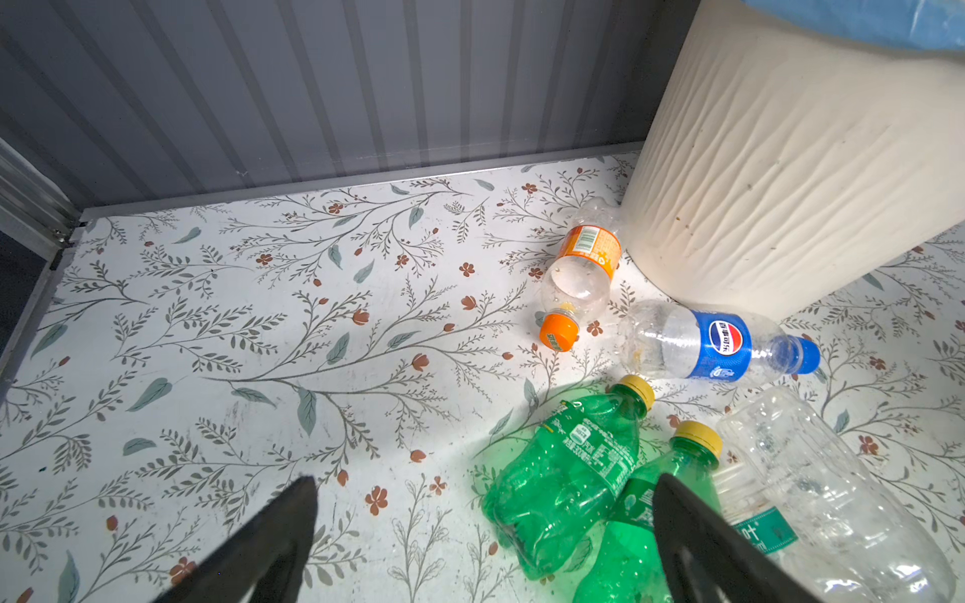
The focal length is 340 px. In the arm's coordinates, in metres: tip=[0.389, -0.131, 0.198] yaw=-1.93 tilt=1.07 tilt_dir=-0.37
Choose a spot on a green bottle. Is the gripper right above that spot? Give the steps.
Green bottle: pixel (554, 491)
Spot straight below the gripper: (471, 531)
Gap right in the image ~ 0.054 m
Gap up in the image ~ 0.019 m
Image right, in the arm's axes = (cos(yaw), sin(yaw)) = (cos(-1.93), sin(-1.93)) = (-0.352, -0.936)
Image up, in the arm's axes = (-sin(yaw), cos(yaw)) = (0.936, -0.352)
Move = gap right * image right + gap up * image up = 0.054 * (-0.352, -0.936) + 0.019 * (0.936, -0.352) = (-0.001, -0.057) m
Goal = tip + move = (0.389, -0.131) + (-0.001, -0.057) = (0.388, -0.188) m
Distance to move = sqrt((-0.001)**2 + (-0.057)**2) = 0.057 m
Lined up (within 0.02 m)? 0.057 >= 0.02, so no
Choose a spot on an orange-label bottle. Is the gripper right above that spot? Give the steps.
Orange-label bottle: pixel (591, 241)
Spot straight below the gripper: (471, 531)
Gap right in the image ~ 0.107 m
Gap up in the image ~ 0.208 m
Image right, in the arm's axes = (cos(yaw), sin(yaw)) = (cos(-1.93), sin(-1.93)) = (-0.352, -0.936)
Image up, in the arm's axes = (-sin(yaw), cos(yaw)) = (0.936, -0.352)
Move = gap right * image right + gap up * image up = 0.107 * (-0.352, -0.936) + 0.208 * (0.936, -0.352) = (0.157, -0.173) m
Goal = tip + move = (0.389, -0.131) + (0.157, -0.173) = (0.546, -0.304) m
Distance to move = sqrt(0.157**2 + (-0.173)**2) = 0.234 m
Lined up (within 0.02 m)? 0.234 >= 0.02, so no
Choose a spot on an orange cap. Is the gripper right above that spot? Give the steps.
Orange cap: pixel (561, 331)
Spot straight below the gripper: (471, 531)
Gap right in the image ~ 0.072 m
Gap up in the image ~ 0.129 m
Image right, in the arm's axes = (cos(yaw), sin(yaw)) = (cos(-1.93), sin(-1.93)) = (-0.352, -0.936)
Image up, in the arm's axes = (-sin(yaw), cos(yaw)) = (0.936, -0.352)
Move = gap right * image right + gap up * image up = 0.072 * (-0.352, -0.936) + 0.129 * (0.936, -0.352) = (0.095, -0.113) m
Goal = tip + move = (0.389, -0.131) + (0.095, -0.113) = (0.484, -0.244) m
Distance to move = sqrt(0.095**2 + (-0.113)**2) = 0.148 m
Lined up (within 0.02 m)? 0.148 >= 0.02, so no
